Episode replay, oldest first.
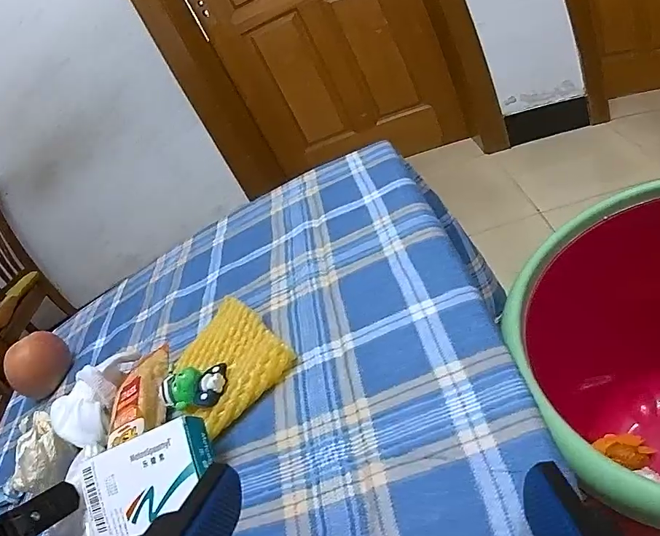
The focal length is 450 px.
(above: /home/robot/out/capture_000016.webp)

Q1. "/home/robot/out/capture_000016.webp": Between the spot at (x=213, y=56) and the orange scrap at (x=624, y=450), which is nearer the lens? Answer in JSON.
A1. {"value": "orange scrap at (x=624, y=450)"}

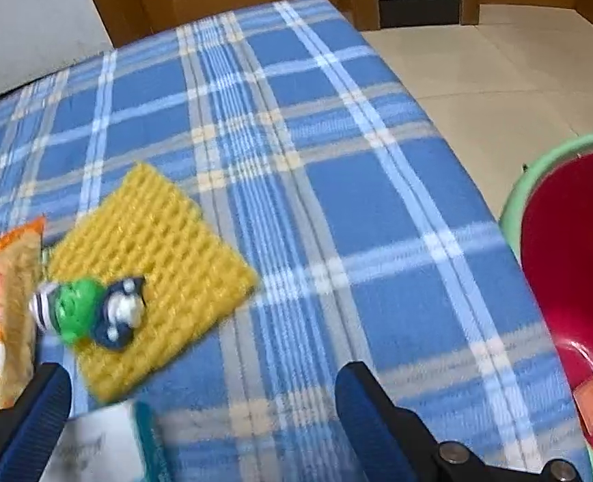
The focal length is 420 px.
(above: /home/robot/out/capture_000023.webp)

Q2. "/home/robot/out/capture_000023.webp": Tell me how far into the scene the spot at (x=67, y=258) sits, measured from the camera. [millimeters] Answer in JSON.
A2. {"value_mm": 159}

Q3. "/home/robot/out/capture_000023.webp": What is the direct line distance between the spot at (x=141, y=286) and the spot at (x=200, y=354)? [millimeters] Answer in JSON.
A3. {"value_mm": 33}

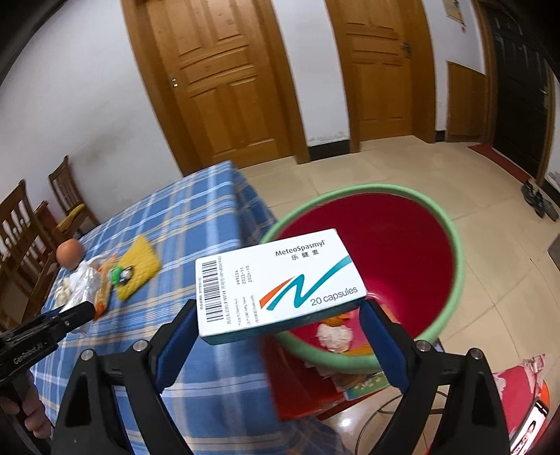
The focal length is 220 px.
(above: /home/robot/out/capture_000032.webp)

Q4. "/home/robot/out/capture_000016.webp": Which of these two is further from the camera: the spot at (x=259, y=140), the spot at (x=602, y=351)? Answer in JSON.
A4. {"value": "spot at (x=259, y=140)"}

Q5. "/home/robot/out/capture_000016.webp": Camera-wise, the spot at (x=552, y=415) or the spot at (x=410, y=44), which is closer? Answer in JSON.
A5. {"value": "spot at (x=552, y=415)"}

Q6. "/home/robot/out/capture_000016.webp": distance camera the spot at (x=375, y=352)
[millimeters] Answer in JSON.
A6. {"value_mm": 226}

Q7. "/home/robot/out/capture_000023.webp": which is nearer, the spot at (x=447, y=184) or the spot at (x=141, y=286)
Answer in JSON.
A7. {"value": "spot at (x=141, y=286)"}

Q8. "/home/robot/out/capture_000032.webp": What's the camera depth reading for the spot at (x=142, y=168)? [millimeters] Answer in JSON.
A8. {"value_mm": 1352}

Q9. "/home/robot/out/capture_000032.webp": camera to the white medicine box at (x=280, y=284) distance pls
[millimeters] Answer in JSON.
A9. {"value_mm": 108}

